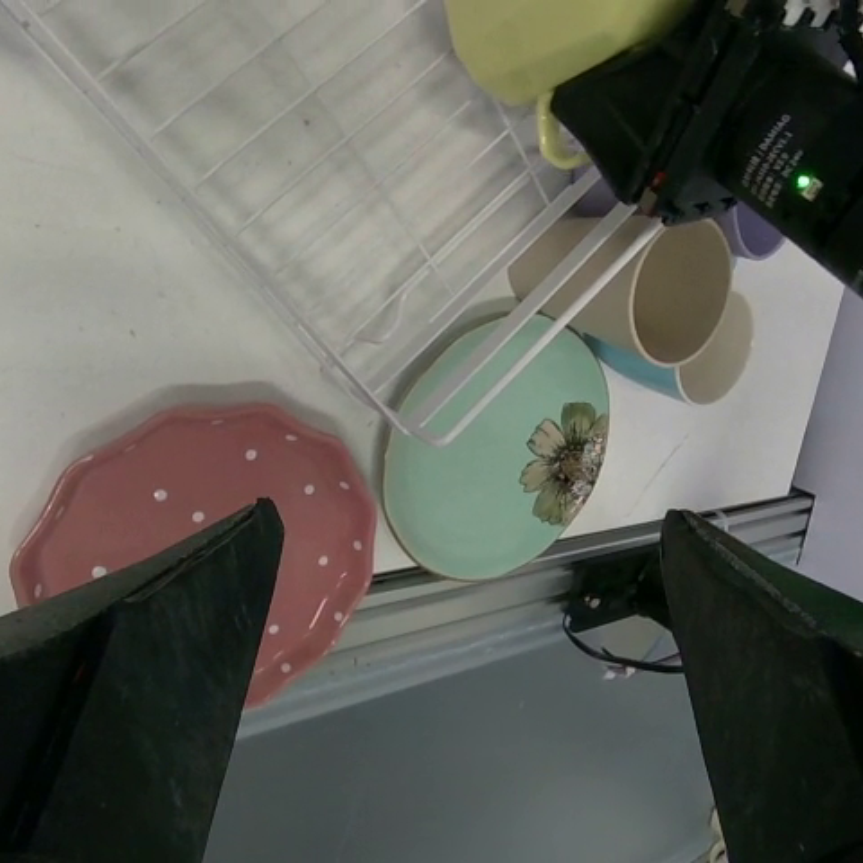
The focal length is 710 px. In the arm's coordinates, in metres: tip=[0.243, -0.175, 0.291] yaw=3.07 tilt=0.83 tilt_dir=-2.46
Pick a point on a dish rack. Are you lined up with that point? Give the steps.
Dish rack: pixel (322, 133)
Spot straight below the gripper: (151, 320)
Gap right in the image ≈ 0.099 m
Gap up in the image ≈ 0.091 m
Image right, in the arm's axes = (cos(yaw), sin(yaw)) = (cos(3.07), sin(3.07)) = (-0.997, 0.072)
Image up, in the arm's axes = (-sin(yaw), cos(yaw)) = (-0.072, -0.997)
Move = gap right · image right + gap up · image up = 0.099 · (-0.997, 0.072) + 0.091 · (-0.072, -0.997) = (-0.105, -0.084) m
Goal = tip + move = (0.243, -0.175) + (-0.105, -0.084) = (0.138, -0.259) m
Distance to move = √((-0.105)² + (-0.084)²) = 0.134 m
Lined up (within 0.02 m)? 0.134 ≥ 0.02, so no
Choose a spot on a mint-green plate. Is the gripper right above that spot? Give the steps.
Mint-green plate: pixel (477, 504)
Spot straight below the gripper: (151, 320)
Gap right in the image ≈ 0.198 m
Gap up in the image ≈ -0.156 m
Image right, in the arm's axes = (cos(yaw), sin(yaw)) = (cos(3.07), sin(3.07)) = (-0.997, 0.072)
Image up, in the arm's axes = (-sin(yaw), cos(yaw)) = (-0.072, -0.997)
Move = gap right · image right + gap up · image up = 0.198 · (-0.997, 0.072) + (-0.156) · (-0.072, -0.997) = (-0.186, 0.170) m
Goal = tip + move = (0.243, -0.175) + (-0.186, 0.170) = (0.057, -0.005) m
Distance to move = √((-0.186)² + 0.170²) = 0.252 m
Lined up (within 0.02 m)? 0.252 ≥ 0.02, so no
